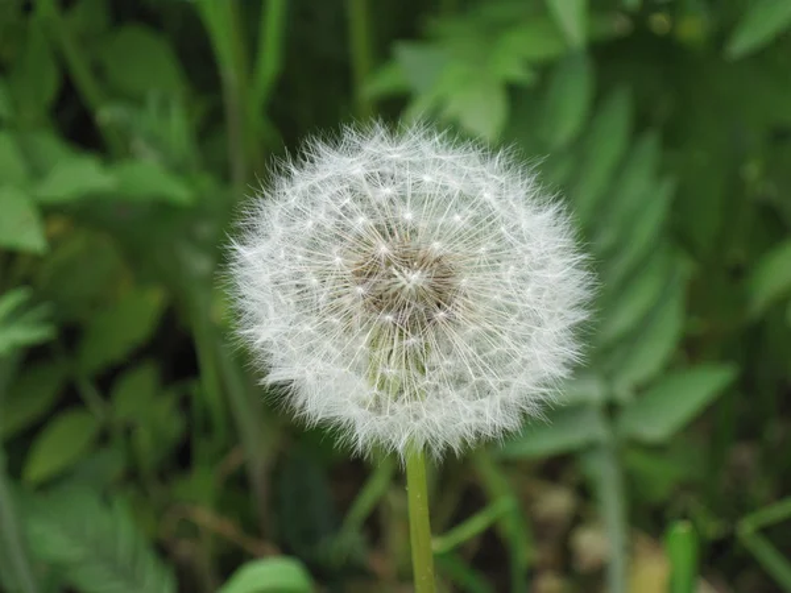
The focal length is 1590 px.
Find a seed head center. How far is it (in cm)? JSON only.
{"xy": [406, 285], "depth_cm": 19.6}
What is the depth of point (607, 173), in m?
0.273
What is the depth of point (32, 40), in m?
0.277
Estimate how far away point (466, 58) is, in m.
0.266
